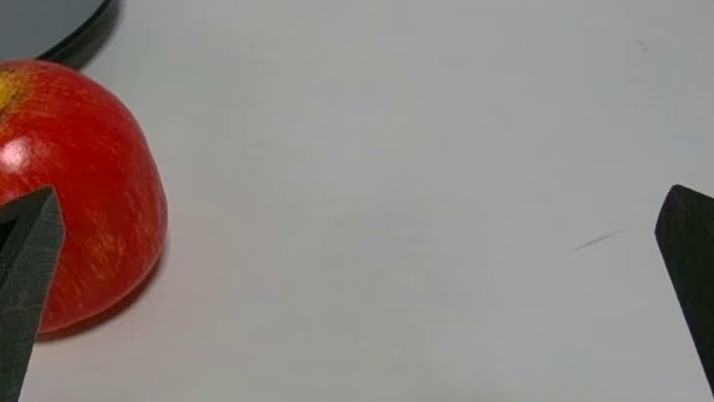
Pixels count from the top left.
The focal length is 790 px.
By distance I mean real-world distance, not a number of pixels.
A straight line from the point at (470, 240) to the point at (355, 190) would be 47 mm long.
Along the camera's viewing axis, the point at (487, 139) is 309 mm out.
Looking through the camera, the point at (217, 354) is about 229 mm away.
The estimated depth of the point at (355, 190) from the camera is 287 mm.
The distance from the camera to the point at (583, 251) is 260 mm.
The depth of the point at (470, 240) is 265 mm.
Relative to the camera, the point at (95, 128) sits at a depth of 224 mm.
